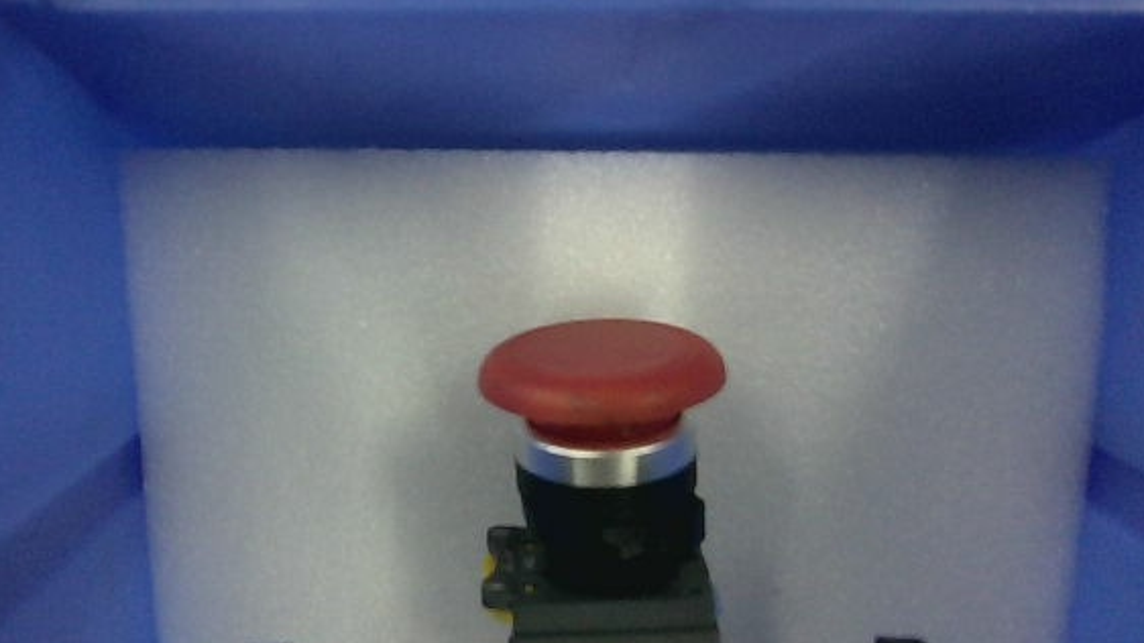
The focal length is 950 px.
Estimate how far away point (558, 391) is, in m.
0.15
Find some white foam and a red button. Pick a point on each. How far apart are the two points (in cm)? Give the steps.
White foam: at (896, 308), depth ≈ 17.5 cm
Red button: at (593, 383), depth ≈ 15.0 cm
Difference in the image plane ≈ 6.0 cm
Depth difference = 17.5 − 15.0 = 2.5 cm
Straight-line distance = √(difference in the image plane² + depth difference²) = √(6.0² + 2.5²) = 6.5 cm
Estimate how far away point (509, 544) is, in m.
0.17
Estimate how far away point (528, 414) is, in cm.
15.3
